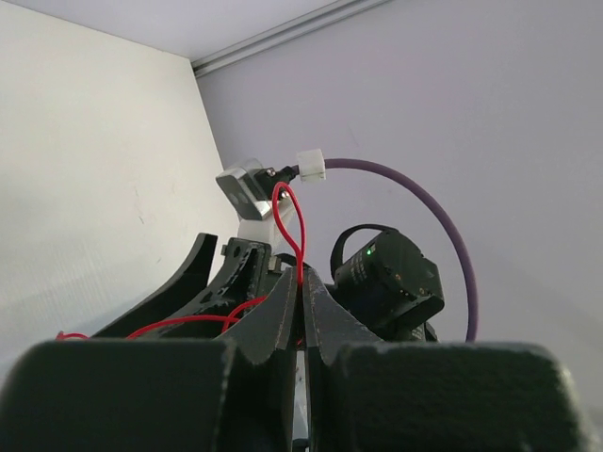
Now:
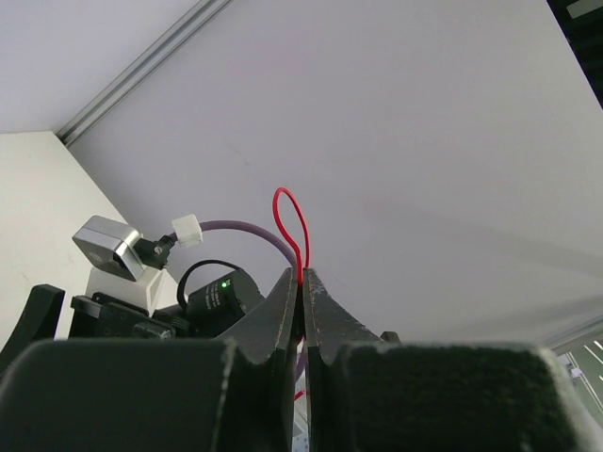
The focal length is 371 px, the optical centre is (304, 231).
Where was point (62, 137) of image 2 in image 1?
[195, 67]
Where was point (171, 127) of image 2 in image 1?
[300, 95]
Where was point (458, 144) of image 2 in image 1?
[584, 214]
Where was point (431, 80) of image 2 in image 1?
[584, 140]
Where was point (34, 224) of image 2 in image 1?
[155, 145]
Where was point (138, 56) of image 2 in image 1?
[297, 16]
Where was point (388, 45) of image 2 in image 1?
[555, 90]
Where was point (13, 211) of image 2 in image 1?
[143, 126]
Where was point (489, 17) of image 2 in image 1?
out of view
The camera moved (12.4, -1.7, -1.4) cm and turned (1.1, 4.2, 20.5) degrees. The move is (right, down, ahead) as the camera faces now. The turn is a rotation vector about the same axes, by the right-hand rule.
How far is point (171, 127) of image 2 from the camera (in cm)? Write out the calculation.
Same point in image 1: (300, 95)
Lens distortion: small
Corrected for the turn = (300, 95) rotated by (-1.1, -4.2, -20.5) degrees = (227, 117)
Shift in x = 227 − 171 = 56 px
Pixels from centre = 227 − 304 = -77 px
Depth = (focal length × move right − pixels from centre × move ahead) ÷ shift = (371 × 12.4 − (-77) × (-1.4)) ÷ 56 = (4600.4 − 107.8) ÷ 56 = 4492.6 ÷ 56 = 80.2 cm
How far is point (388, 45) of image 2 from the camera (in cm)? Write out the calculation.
Same point in image 1: (555, 90)
Lens distortion: small
Corrected for the turn = (555, 90) rotated by (-1.1, -4.2, -20.5) degrees = (456, 33)
Shift in x = 456 − 388 = 68 px
Pixels from centre = 456 − 304 = 152 px
Depth = (focal length × move right − pixels from centre × move ahead) ÷ shift = (371 × 12.4 − 152 × (-1.4)) ÷ 68 = (4600.4 − (-212.8)) ÷ 68 = 4813.2 ÷ 68 = 70.8 cm
